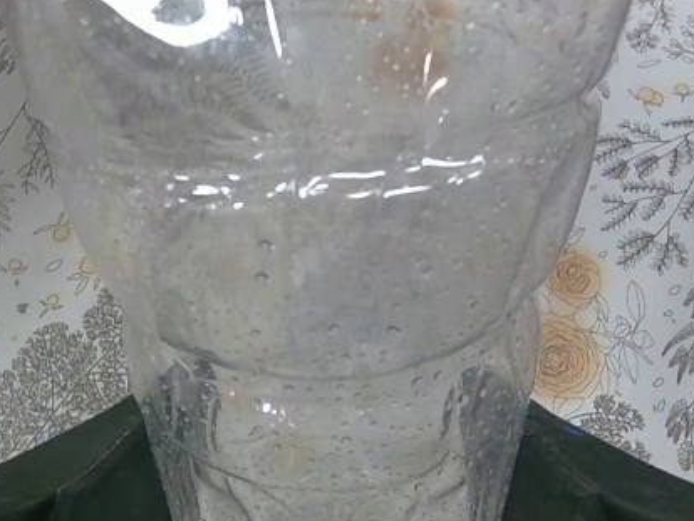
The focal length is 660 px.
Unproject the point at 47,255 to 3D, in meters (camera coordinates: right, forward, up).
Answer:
(-0.146, 0.319, 0.002)

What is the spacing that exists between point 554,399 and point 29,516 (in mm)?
259

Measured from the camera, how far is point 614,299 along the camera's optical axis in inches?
12.17

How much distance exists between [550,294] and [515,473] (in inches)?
8.41

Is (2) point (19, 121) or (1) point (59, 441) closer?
(1) point (59, 441)

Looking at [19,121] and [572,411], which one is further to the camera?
[19,121]

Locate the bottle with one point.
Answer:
[322, 357]

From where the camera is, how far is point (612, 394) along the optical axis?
29.0 cm

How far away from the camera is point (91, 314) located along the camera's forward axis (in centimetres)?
30.6

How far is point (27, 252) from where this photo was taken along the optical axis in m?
0.32

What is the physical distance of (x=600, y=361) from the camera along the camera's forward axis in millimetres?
296

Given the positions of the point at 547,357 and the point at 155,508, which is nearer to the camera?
the point at 155,508

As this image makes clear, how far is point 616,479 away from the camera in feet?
0.27

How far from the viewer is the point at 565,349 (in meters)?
0.30

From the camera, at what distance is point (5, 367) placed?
0.967 feet

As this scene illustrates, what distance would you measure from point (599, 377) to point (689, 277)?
71 mm

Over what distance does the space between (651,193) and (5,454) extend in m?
0.33

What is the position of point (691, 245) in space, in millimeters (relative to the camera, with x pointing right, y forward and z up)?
(168, 321, 7)
